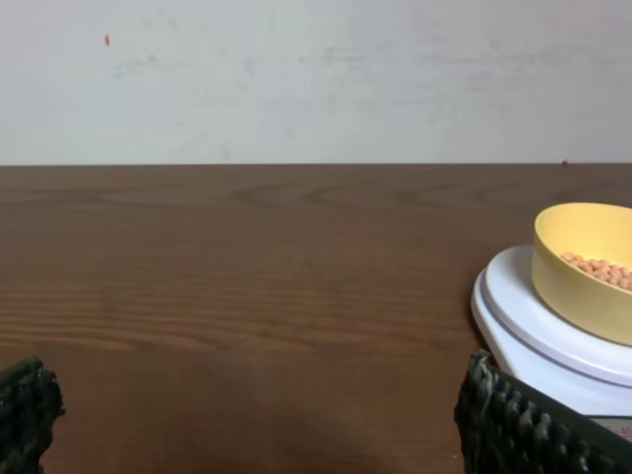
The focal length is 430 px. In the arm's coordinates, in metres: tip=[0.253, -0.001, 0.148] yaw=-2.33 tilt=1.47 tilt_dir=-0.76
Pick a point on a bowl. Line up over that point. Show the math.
Bowl: pixel (624, 236)
Where the gripper would land: below the picture
Error right in the picture ~ 0.273 m
Error up in the picture ~ 0.209 m
Picture right, in the arm's axes = (cos(yaw), sin(yaw)) = (cos(-2.33), sin(-2.33)) = (-0.688, -0.725)
Picture up, in the arm's axes = (-sin(yaw), cos(yaw)) = (0.725, -0.688)
Move = error right * picture right + error up * picture up = 0.273 * (-0.688, -0.725) + 0.209 * (0.725, -0.688) = (-0.036, -0.342) m
Goal = tip + move = (0.253, -0.001) + (-0.036, -0.342) = (0.217, -0.343) m
Distance to move = sqrt((-0.036)**2 + (-0.342)**2) = 0.344 m
Lined up already (within 0.02 m)? 0.344 >= 0.02, so no
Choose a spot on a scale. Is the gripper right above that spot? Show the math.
Scale: pixel (605, 377)
Where the gripper would land: below the picture
Error right in the picture ~ 0.206 m
Error up in the picture ~ 0.110 m
Picture right, in the arm's axes = (cos(yaw), sin(yaw)) = (cos(-2.33), sin(-2.33)) = (-0.688, -0.725)
Picture up, in the arm's axes = (-sin(yaw), cos(yaw)) = (0.725, -0.688)
Move = error right * picture right + error up * picture up = 0.206 * (-0.688, -0.725) + 0.110 * (0.725, -0.688) = (-0.062, -0.225) m
Goal = tip + move = (0.253, -0.001) + (-0.062, -0.225) = (0.191, -0.226) m
Distance to move = sqrt((-0.062)**2 + (-0.225)**2) = 0.233 m
Lined up (within 0.02 m)? 0.233 >= 0.02, so no
